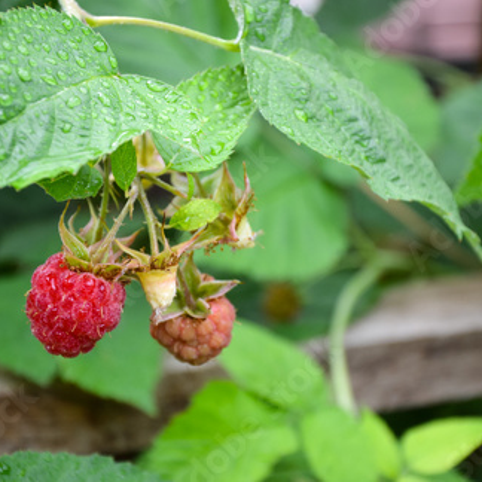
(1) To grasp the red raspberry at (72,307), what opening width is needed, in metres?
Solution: about 0.018m
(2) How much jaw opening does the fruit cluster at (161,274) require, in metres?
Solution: about 0.044m
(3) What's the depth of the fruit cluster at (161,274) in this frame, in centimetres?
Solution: about 22.5cm
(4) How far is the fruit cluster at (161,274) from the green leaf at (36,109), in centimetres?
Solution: about 4.2cm
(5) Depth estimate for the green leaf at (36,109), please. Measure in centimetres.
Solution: about 20.6cm
